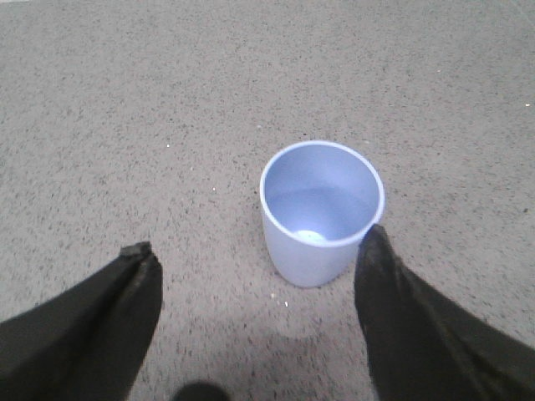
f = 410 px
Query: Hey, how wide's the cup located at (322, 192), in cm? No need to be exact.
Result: 7
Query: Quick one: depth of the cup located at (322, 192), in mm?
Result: 321
